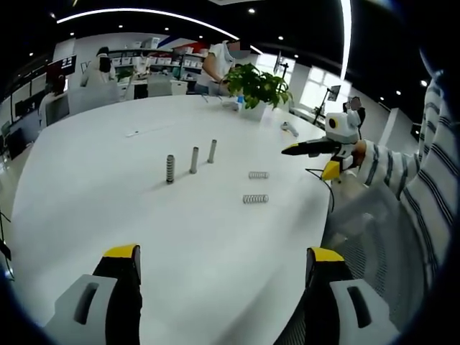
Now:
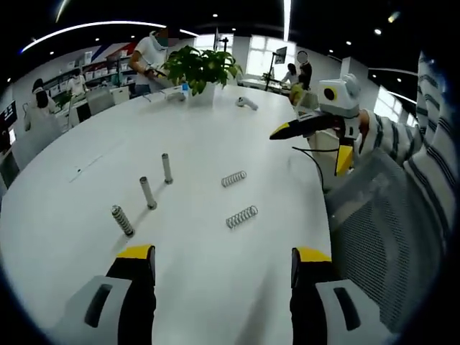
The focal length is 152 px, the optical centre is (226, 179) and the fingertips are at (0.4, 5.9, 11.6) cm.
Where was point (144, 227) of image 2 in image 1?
[182, 183]
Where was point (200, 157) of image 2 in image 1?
[238, 154]
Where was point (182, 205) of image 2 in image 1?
[215, 179]
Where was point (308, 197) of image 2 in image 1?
[311, 206]
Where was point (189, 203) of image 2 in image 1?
[220, 180]
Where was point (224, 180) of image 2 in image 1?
[251, 173]
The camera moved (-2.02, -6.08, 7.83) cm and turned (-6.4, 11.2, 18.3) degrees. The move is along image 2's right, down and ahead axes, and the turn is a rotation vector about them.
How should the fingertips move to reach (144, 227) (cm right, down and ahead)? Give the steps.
In image 1: (182, 183)
Lens distortion: too large to triangulate
Depth by eye: about 19.6 cm
Right of the camera: about -12.3 cm
Down from the camera: about 7.2 cm
Offset = (right, down, depth) - fingertips = (-12.3, 7.2, 19.6) - (0.4, 5.9, 11.6) = (-12.7, 1.3, 8.0) cm
Between the fingers? no
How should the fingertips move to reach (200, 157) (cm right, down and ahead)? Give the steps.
In image 1: (238, 154)
Lens distortion: too large to triangulate
Depth by eye: about 34.6 cm
Right of the camera: about -6.2 cm
Down from the camera: about -5.1 cm
Offset = (right, down, depth) - fingertips = (-6.2, -5.1, 34.6) - (0.4, 5.9, 11.6) = (-6.6, -11.0, 23.0) cm
Between the fingers? no
